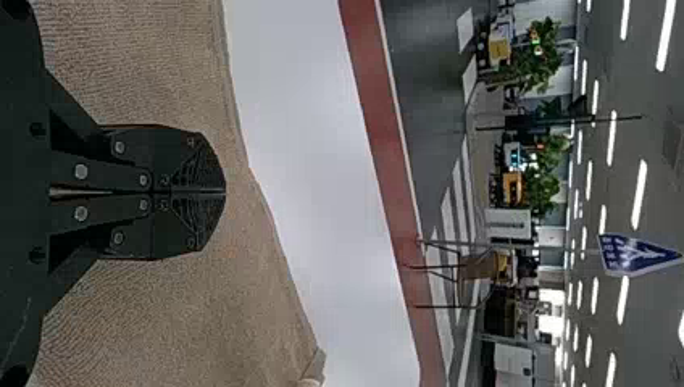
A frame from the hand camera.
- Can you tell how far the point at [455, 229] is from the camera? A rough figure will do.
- approx. 531 cm
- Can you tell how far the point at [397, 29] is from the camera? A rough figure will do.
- approx. 316 cm
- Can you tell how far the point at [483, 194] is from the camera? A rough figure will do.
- approx. 779 cm
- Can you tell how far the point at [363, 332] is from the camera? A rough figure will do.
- approx. 50 cm
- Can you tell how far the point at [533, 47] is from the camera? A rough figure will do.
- approx. 817 cm
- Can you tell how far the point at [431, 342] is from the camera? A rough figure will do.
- approx. 406 cm
